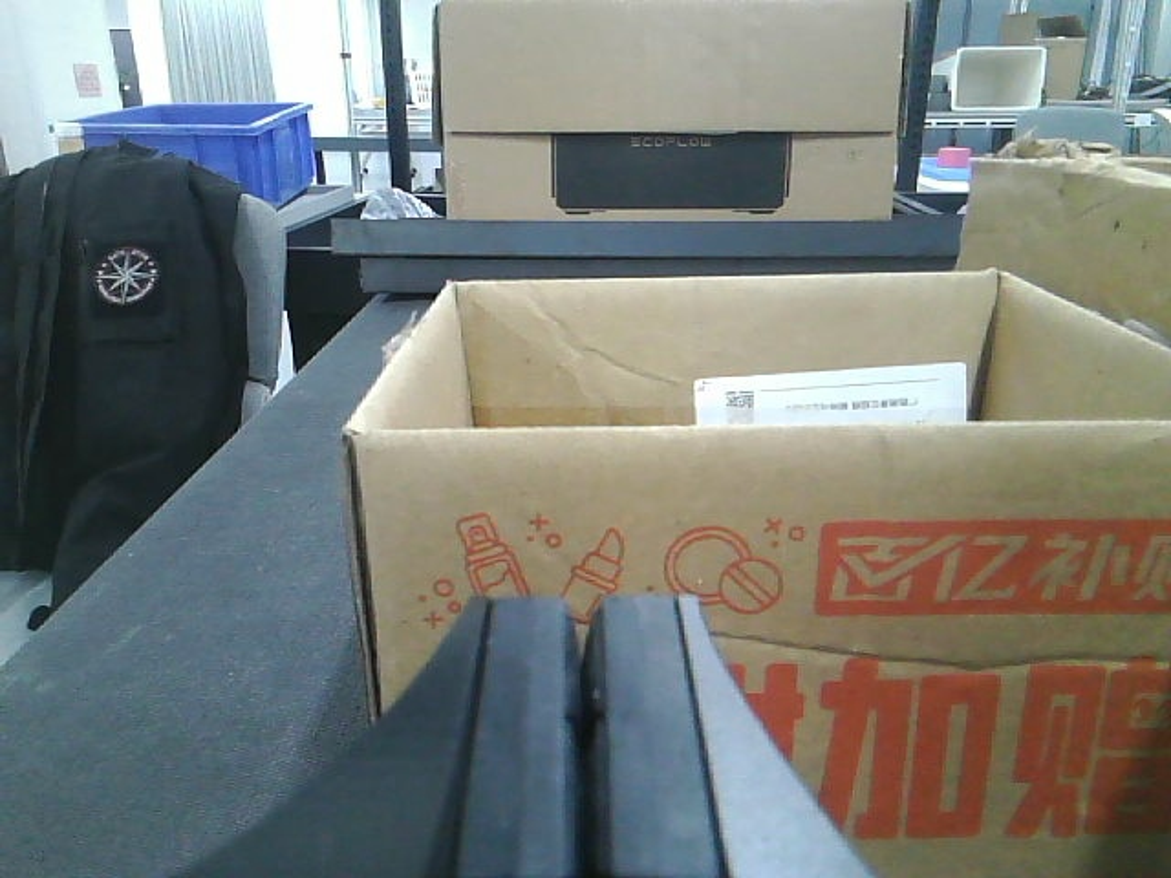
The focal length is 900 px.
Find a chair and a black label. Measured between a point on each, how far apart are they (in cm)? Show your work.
Chair: at (119, 350), depth ≈ 108.3 cm
Black label: at (672, 174), depth ≈ 94.9 cm
Offset across the image ≈ 66.4 cm
Depth offset = 108.3 − 94.9 = 13.4 cm
Straight-line distance = √(offset across the image² + depth offset²) = √(66.4² + 13.4²) = 67.7 cm
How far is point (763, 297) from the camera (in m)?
0.335
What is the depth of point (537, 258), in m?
0.952
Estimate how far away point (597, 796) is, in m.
0.072
